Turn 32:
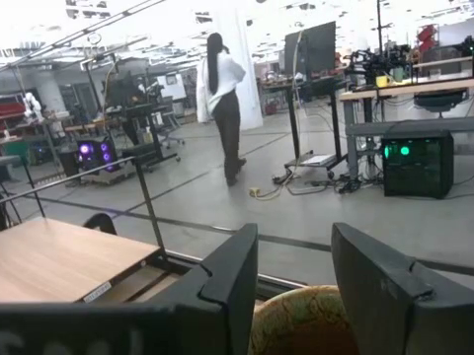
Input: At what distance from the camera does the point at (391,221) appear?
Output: 214 cm
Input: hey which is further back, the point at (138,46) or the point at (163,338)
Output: The point at (138,46)
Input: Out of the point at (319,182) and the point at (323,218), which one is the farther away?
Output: The point at (319,182)
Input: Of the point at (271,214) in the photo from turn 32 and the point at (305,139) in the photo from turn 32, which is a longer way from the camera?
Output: The point at (305,139) in the photo from turn 32
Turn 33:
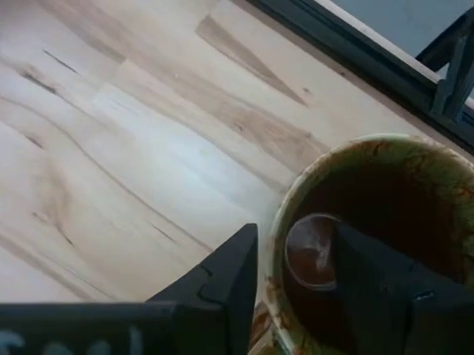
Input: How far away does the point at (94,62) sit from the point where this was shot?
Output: 25 cm
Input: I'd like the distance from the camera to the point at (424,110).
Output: 24 cm
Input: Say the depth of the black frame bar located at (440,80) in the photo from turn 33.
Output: 23 cm
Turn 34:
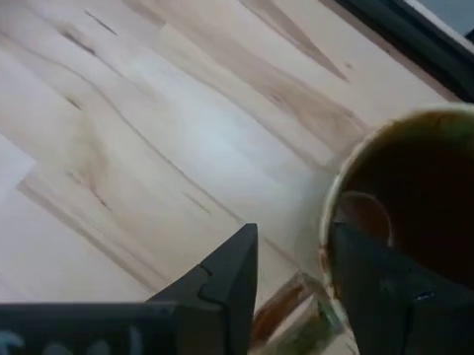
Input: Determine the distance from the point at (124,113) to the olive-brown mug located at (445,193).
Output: 21 cm
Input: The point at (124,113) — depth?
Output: 23 cm
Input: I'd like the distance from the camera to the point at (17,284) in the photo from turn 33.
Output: 21 cm
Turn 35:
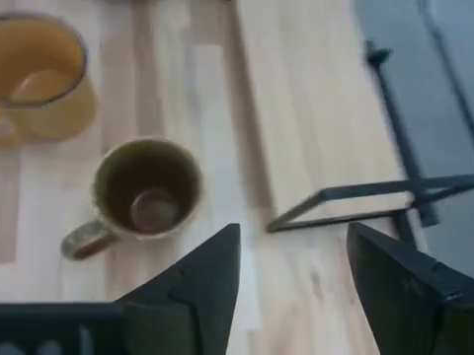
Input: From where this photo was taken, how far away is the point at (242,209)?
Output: 44 cm
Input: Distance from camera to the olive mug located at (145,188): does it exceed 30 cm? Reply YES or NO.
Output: YES
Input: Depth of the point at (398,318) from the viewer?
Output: 7 cm
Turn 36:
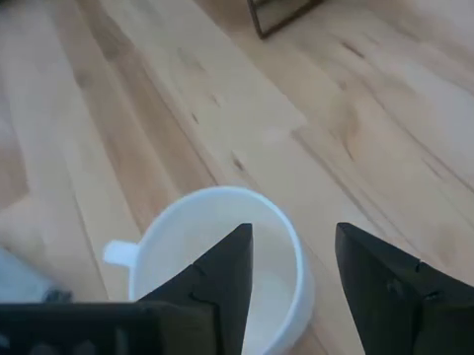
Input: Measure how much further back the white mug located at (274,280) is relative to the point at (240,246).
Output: 14 cm
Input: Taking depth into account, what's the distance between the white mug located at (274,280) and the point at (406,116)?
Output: 17 cm
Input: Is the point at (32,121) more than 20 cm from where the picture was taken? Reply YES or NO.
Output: YES
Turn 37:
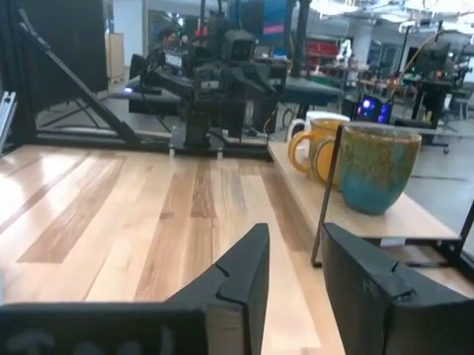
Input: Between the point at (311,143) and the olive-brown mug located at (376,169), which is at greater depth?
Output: The point at (311,143)
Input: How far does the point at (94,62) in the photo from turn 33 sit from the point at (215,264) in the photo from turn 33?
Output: 22 cm
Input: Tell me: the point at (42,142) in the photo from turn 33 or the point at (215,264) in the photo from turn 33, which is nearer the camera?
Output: The point at (215,264) in the photo from turn 33
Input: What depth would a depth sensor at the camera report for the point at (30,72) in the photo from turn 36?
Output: 45 cm
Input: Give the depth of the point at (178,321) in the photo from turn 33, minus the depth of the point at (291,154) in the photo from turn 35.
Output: -39 cm
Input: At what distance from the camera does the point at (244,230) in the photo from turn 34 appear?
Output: 10 cm
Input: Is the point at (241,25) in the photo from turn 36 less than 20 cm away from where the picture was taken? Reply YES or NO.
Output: NO
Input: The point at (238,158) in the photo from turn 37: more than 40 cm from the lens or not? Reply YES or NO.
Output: YES
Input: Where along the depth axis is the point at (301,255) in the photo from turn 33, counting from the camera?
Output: 21 cm
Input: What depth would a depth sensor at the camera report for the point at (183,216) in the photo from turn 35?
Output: 41 cm
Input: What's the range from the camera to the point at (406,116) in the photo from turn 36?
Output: 25 cm
